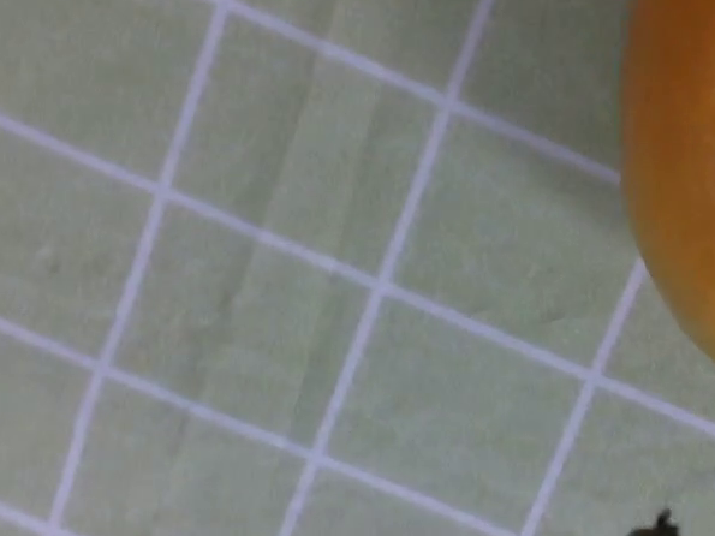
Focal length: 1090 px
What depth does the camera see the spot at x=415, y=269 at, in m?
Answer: Looks like 0.228 metres.
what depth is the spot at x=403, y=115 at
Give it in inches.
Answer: I'd say 8.9 inches.
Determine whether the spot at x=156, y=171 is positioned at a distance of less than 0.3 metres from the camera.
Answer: yes
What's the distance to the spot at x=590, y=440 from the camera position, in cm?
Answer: It's 22.4 centimetres away.
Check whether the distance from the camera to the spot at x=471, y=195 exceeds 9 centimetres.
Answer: yes
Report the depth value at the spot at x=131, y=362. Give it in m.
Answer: 0.244 metres.
